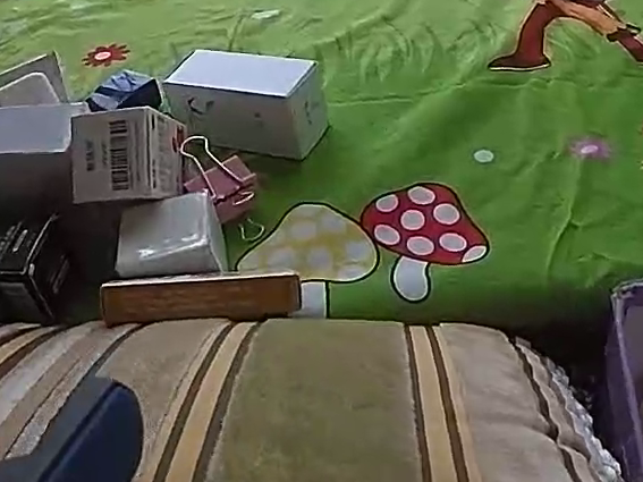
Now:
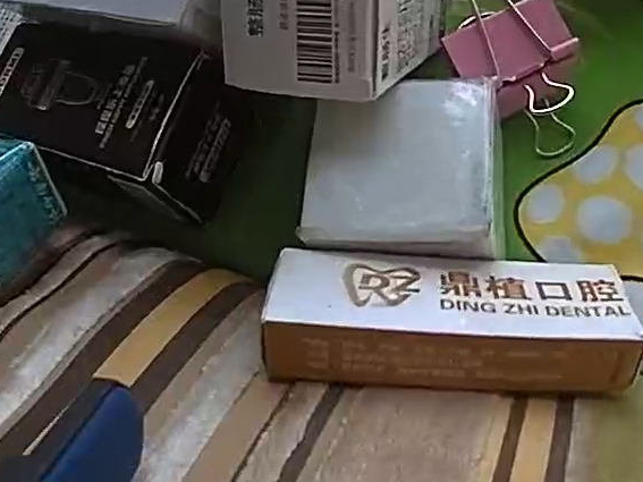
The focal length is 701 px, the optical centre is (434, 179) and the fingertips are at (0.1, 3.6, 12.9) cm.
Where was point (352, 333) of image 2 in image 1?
[149, 290]
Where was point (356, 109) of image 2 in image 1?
[142, 213]
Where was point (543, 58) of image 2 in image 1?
[239, 185]
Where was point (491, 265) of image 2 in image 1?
[220, 273]
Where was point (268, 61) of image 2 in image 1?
[97, 182]
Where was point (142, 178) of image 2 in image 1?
[22, 275]
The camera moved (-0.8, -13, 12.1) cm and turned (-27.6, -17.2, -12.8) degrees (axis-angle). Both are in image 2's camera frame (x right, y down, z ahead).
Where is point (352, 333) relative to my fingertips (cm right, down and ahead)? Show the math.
In image 1: (149, 290)
Lens distortion: noticeable, but triangulation still works here
Corrected for the turn = (149, 290) rotated by (27.6, 17.2, 12.8) degrees = (388, -95)
Disparity in y = -95 - 333 = -428 px
Pixels from centre = -95 - 179 = -274 px
Depth = (focal length * move down - pixels from centre * move ahead) / disparity = (701 * (-13) - (-274) * 12.1) / (-428) = (-9113 - (-3315.4)) / (-428) = -5797.6 / (-428) = 13.5 cm
Right of the camera = (x - centre x) * depth / focal length = (352 - 434) * 13.5 / 701 = -1.6 cm
Down from the camera = (y - centre y) * depth / focal length = (333 - 179) * 13.5 / 701 = 3.0 cm
Offset = (right, down, depth) - fingertips = (-1.6, 3.0, 13.5) - (0.1, 3.6, 12.9) = (-1.7, -0.6, 0.6) cm
Would the fingertips close on that exact spot? maybe
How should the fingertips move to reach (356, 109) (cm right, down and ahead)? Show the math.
In image 1: (142, 213)
Lens distortion: noticeable, but triangulation still works here
Corrected for the turn = (142, 213) rotated by (27.6, 17.2, 12.8) degrees = (390, -181)
Disparity in y = -181 - 109 = -290 px
Pixels from centre = -181 - 179 = -360 px
Depth = (focal length * move down - pixels from centre * move ahead) / disparity = (701 * (-13) - (-360) * 12.1) / (-290) = (-9113 - (-4356)) / (-290) = -4757 / (-290) = 16.4 cm
Right of the camera = (x - centre x) * depth / focal length = (356 - 434) * 16.4 / 701 = -1.8 cm
Down from the camera = (y - centre y) * depth / focal length = (109 - 179) * 16.4 / 701 = -1.6 cm
Offset = (right, down, depth) - fingertips = (-1.8, -1.6, 16.4) - (0.1, 3.6, 12.9) = (-1.9, -5.2, 3.5) cm
Would the fingertips close on that exact spot? no
